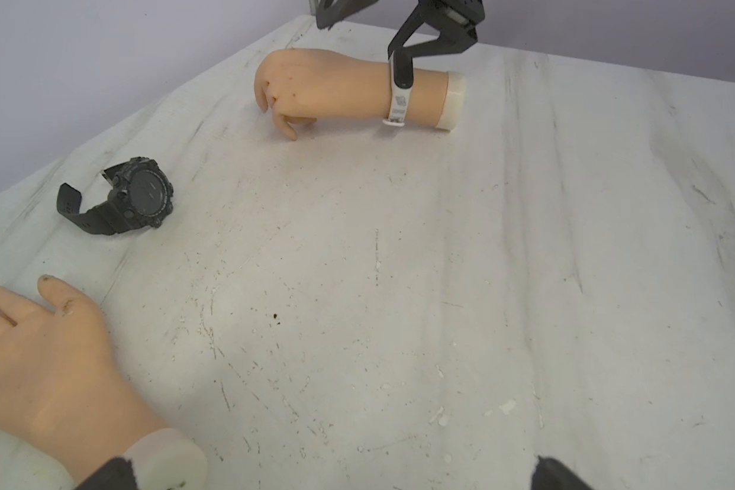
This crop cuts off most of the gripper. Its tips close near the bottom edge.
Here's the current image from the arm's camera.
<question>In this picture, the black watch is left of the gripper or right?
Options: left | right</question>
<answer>left</answer>
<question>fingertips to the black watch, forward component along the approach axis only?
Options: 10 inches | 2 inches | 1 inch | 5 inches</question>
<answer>10 inches</answer>
